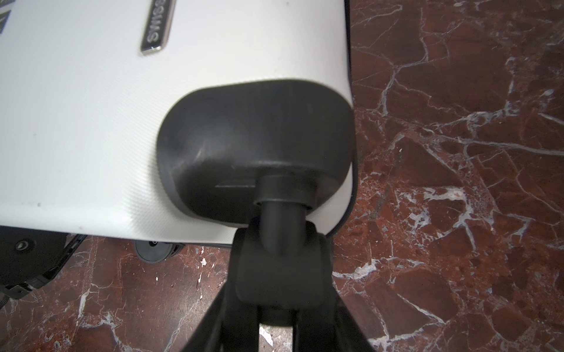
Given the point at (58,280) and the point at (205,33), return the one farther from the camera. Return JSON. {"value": "point at (58,280)"}
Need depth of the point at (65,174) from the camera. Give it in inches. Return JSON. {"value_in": 3.5}
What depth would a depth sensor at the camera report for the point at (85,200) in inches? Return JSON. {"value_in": 3.3}
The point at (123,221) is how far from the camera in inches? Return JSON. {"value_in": 3.2}
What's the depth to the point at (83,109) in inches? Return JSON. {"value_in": 3.8}
